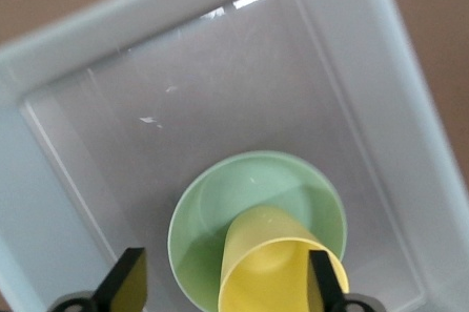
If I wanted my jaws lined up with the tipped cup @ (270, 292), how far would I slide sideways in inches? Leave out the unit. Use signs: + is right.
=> 0.9
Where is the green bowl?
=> The green bowl is inside the pale plastic bin.
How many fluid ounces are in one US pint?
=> 16 US fluid ounces
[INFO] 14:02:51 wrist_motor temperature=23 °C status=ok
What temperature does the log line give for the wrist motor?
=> 23 °C
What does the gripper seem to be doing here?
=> It seems to be picking up or placing a yellow cup.
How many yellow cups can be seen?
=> One.
